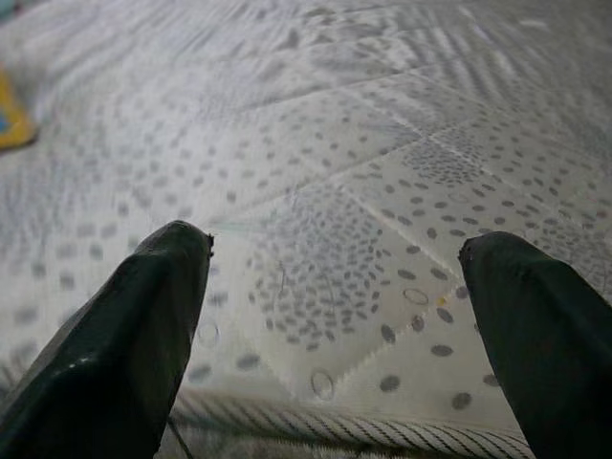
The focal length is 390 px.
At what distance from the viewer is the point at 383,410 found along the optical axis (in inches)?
5.53

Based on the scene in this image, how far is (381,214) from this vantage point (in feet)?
0.733

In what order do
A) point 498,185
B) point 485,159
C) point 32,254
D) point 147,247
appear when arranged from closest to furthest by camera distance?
point 147,247 < point 32,254 < point 498,185 < point 485,159

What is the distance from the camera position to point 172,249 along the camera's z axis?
81 millimetres

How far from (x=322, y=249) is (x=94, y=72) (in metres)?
0.268

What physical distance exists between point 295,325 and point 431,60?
0.379m

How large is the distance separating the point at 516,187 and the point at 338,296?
160 mm

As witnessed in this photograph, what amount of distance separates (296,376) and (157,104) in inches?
9.37

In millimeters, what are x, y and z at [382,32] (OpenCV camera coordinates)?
(100, -245, 496)

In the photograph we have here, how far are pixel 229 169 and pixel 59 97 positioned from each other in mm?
158

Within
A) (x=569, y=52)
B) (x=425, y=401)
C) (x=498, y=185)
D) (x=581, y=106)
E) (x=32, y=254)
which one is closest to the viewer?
(x=425, y=401)

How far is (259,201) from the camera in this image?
22.3 centimetres

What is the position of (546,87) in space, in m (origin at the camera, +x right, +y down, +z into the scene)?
(0.256, -0.145, 0.411)

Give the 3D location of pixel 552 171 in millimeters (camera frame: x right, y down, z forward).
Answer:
(178, -38, 280)

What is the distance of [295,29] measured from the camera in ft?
1.543

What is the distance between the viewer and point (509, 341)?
3.18 inches

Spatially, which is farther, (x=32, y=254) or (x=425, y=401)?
(x=32, y=254)

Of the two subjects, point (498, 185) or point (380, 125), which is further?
point (380, 125)

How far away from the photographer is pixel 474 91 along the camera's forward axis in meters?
0.379

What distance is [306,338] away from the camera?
0.160 meters

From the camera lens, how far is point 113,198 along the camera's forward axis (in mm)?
213

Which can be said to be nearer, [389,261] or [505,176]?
[389,261]
